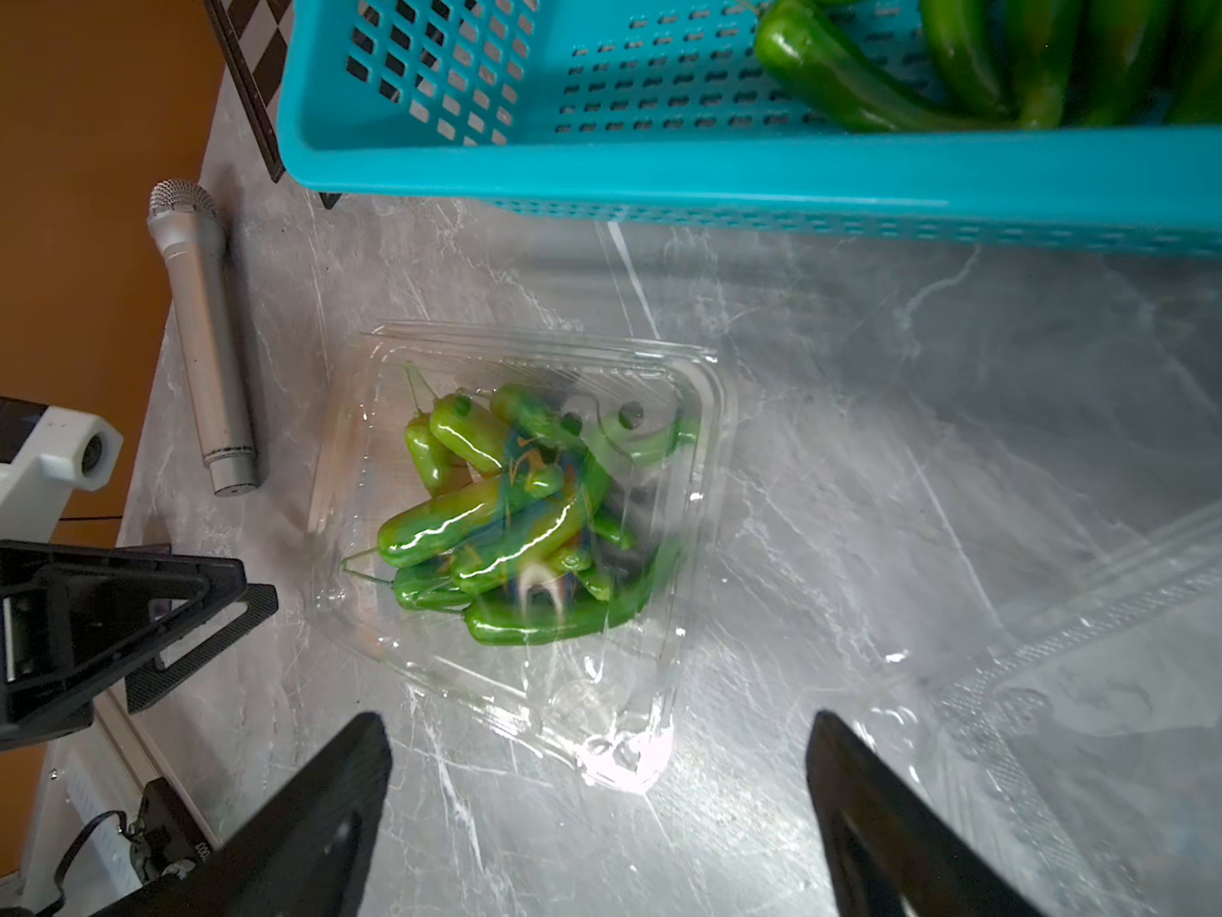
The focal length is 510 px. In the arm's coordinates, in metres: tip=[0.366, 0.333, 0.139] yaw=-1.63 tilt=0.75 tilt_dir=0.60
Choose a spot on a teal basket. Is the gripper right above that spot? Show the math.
Teal basket: pixel (748, 170)
Where the gripper would land: (751, 618)
Error right in the picture ~ 0.026 m
Error up in the picture ~ 0.107 m
Picture right, in the arm's axes = (cos(yaw), sin(yaw)) = (cos(-1.63), sin(-1.63)) = (-0.059, -0.998)
Picture up, in the arm's axes = (-sin(yaw), cos(yaw)) = (0.998, -0.059)
Move = error right * picture right + error up * picture up = 0.026 * (-0.059, -0.998) + 0.107 * (0.998, -0.059) = (0.105, -0.032) m
Target = tip + move = (0.366, 0.333) + (0.105, -0.032) = (0.471, 0.301) m
Distance to move = sqrt(0.105**2 + (-0.032)**2) = 0.110 m
Lined up (within 0.02 m)? 0.110 >= 0.02, so no
